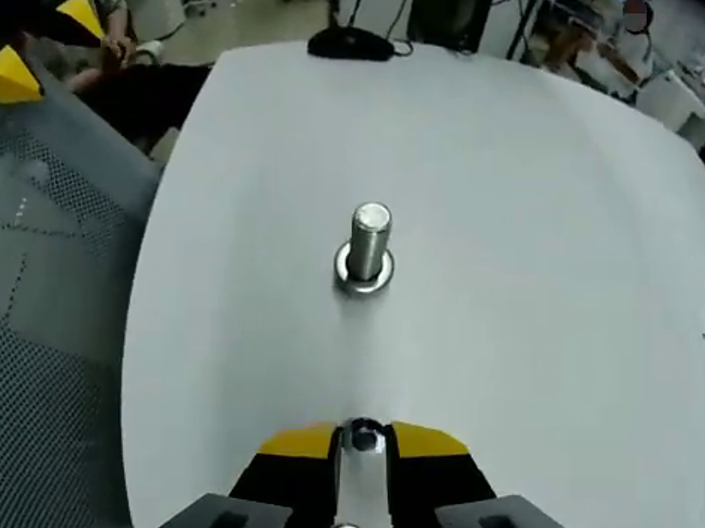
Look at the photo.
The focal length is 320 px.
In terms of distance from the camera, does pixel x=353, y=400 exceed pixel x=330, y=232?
no
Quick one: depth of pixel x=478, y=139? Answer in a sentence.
Along the camera's viewing axis, pixel x=478, y=139 is 29.2 cm out.
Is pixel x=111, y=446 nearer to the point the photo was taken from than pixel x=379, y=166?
yes
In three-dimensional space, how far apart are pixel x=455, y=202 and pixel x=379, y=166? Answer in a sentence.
The segment joining pixel x=455, y=202 and pixel x=379, y=166 has a length of 7.0 cm.
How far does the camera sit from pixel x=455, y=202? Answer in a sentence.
From the lens, pixel x=455, y=202 is about 24.8 cm away.
